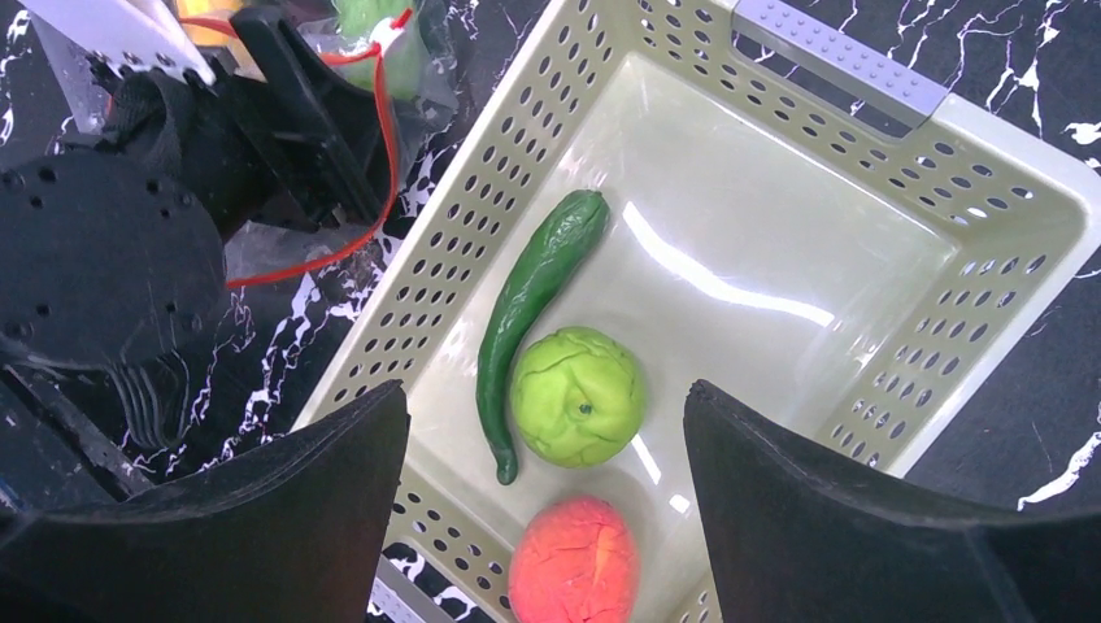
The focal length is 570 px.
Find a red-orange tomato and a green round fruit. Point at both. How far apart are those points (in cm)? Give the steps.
Red-orange tomato: pixel (571, 560), depth ~ 25.4 cm
Green round fruit: pixel (578, 396), depth ~ 24.4 cm
Gap in the image plane ~ 7.5 cm
Depth gap = 25.4 - 24.4 = 1.0 cm
Straight-line distance = sqrt(gap in the image plane**2 + depth gap**2) = sqrt(7.5**2 + 1.0**2) = 7.6 cm
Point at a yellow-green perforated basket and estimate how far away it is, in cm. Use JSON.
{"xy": [468, 247], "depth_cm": 28.8}
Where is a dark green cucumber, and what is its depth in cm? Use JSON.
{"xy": [527, 305], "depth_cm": 28.7}
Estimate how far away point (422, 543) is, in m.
0.284
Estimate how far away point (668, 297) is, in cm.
29.5
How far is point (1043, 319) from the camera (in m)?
0.254
